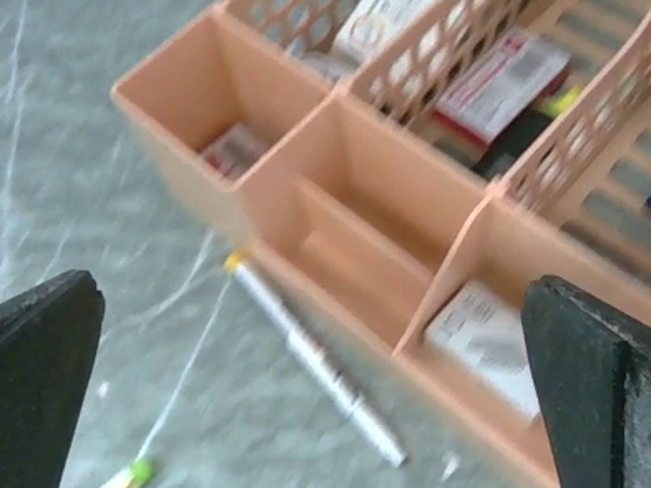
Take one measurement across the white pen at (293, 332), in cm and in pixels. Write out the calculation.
Real span ≈ 12.8 cm
Endpoints: (231, 256), (401, 463)
Span in the image = √((401 - 231)² + (463 - 256)²) = 268 px
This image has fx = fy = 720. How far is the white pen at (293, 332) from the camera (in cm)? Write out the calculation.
Distance from the camera = focal length · real span / span in the image = 720 · 12.8 / 268 = 34.4 cm
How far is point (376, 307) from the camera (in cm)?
33.5
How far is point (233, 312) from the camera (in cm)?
35.6
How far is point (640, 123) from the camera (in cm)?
37.5
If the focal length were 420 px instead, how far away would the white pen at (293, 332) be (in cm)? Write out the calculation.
Distance from the camera = focal length · real span / span in the image = 420 · 12.8 / 268 = 20.1 cm
